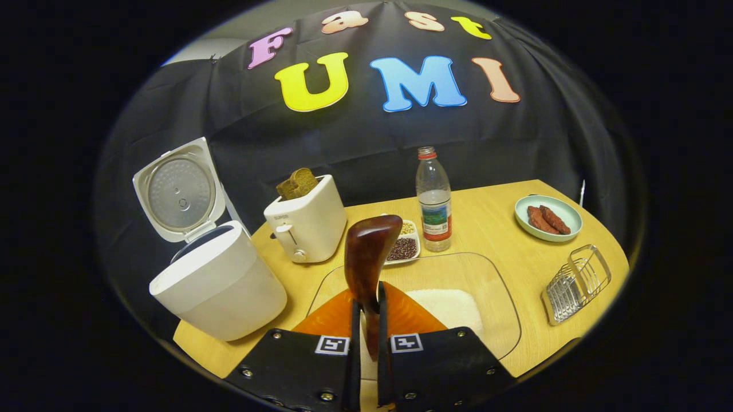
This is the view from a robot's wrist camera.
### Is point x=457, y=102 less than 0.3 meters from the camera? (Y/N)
N

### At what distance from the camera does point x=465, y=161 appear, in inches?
around 25.6 inches

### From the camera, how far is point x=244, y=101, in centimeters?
around 56.1 centimeters

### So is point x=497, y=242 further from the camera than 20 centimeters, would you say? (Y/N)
Y

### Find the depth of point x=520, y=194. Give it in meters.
around 0.447 meters

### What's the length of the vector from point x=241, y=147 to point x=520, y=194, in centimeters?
around 116.1 centimeters

